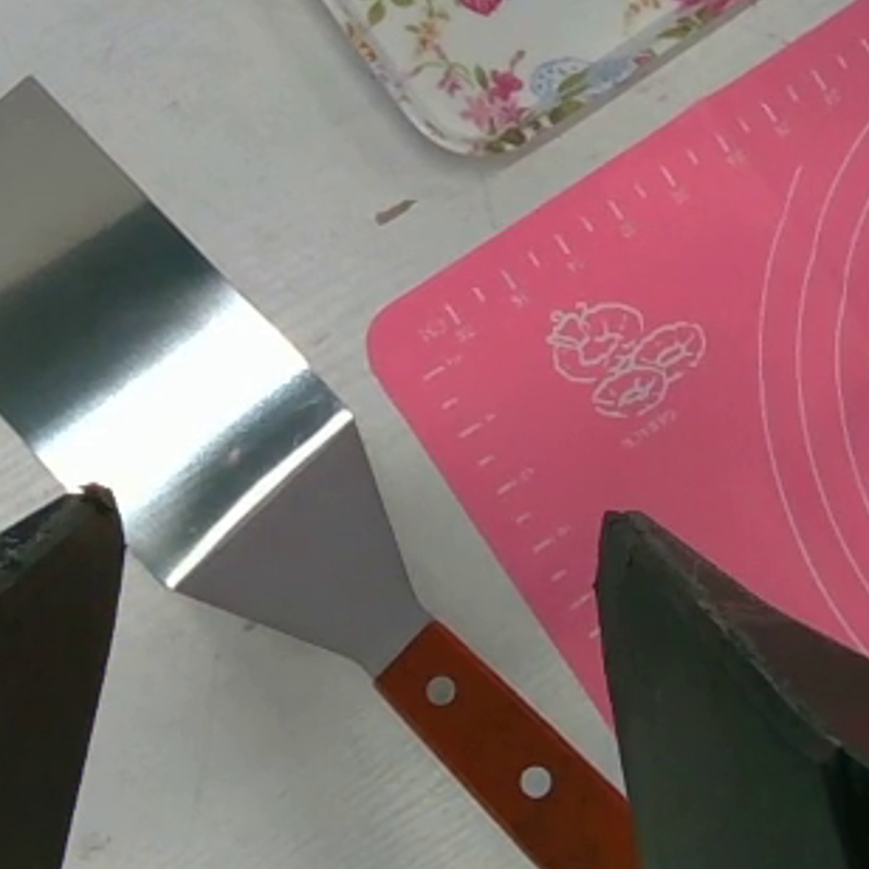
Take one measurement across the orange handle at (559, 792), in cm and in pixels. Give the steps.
Real size ≈ 2.4 cm
Edge pixels: (511, 837), (589, 765)
Size in the image = √((589 − 511)² + (837 − 765)²) = 106 px
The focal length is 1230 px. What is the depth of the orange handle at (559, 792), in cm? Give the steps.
Distance from the camera = focal length × real size / size in the image = 1230 × 2.4 / 106 = 27.8 cm
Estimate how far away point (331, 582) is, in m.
0.34
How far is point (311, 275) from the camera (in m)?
0.35
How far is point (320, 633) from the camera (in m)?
0.33
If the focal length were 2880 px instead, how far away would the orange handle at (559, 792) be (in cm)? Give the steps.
Distance from the camera = focal length × real size / size in the image = 2880 × 2.4 / 106 = 65.2 cm
